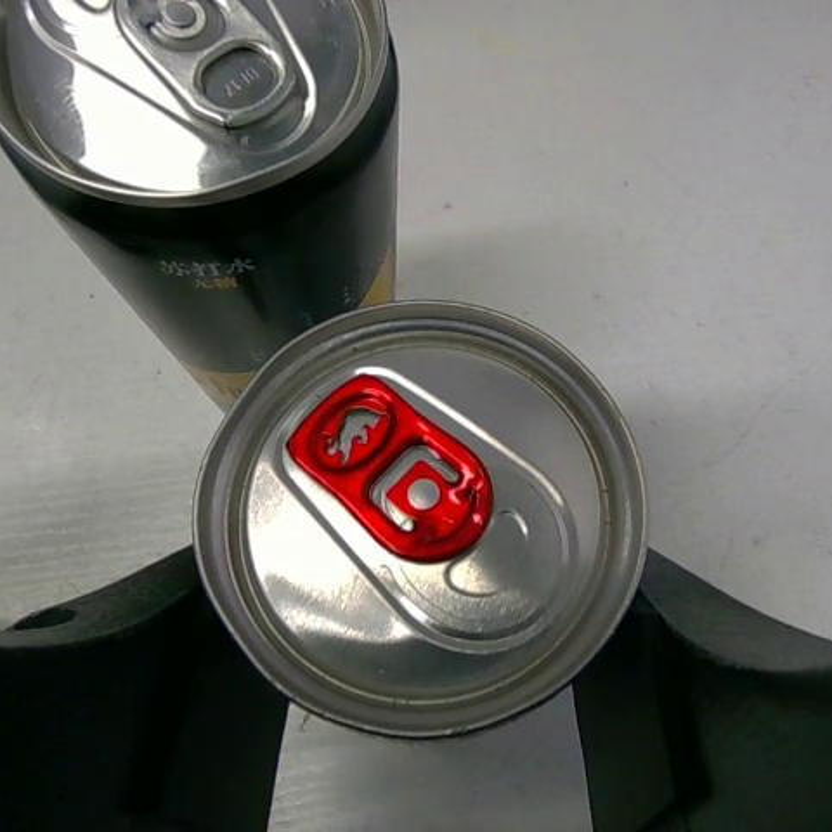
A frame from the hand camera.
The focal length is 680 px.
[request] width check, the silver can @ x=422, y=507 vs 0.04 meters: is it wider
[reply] Yes.
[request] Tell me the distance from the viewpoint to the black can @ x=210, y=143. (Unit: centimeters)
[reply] 8.5 centimeters.
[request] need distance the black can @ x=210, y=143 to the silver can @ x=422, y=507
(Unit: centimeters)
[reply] It's about 5.3 centimeters.
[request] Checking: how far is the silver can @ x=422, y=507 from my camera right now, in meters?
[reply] About 0.086 meters from the camera.
